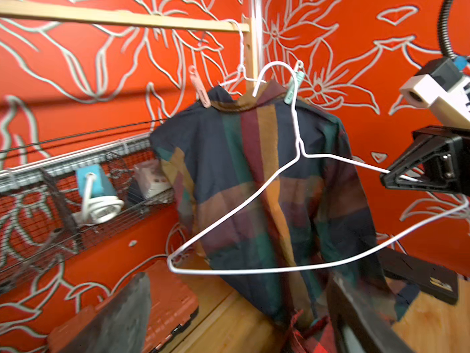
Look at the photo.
If the mint green clothespin @ (292,92) and the pink clothespin @ (205,97) got mixed up and traded places, where would the mint green clothespin @ (292,92) sit relative to the pink clothespin @ (205,97) afterward, left or right? left
If the next step is grabbing the pink clothespin @ (205,97), which way, right or left in the camera image, should the gripper head? left
